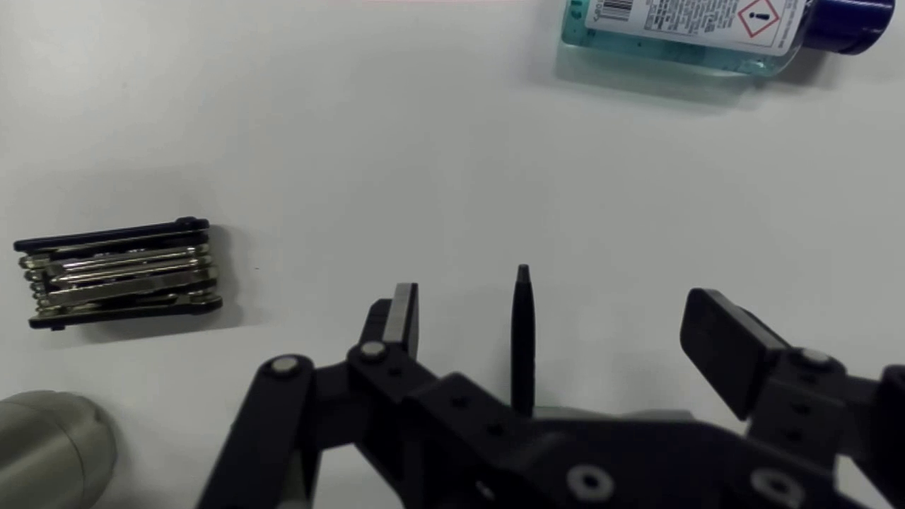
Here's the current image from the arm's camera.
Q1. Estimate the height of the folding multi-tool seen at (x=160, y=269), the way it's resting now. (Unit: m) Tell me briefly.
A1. It stands 0.039 meters high.

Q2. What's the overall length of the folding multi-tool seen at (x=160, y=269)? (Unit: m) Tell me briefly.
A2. Maybe 0.082 meters.

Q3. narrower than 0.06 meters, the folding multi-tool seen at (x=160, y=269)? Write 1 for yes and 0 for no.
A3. 1

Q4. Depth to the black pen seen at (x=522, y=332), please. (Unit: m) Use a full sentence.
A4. The camera is 0.176 meters from the black pen seen at (x=522, y=332).

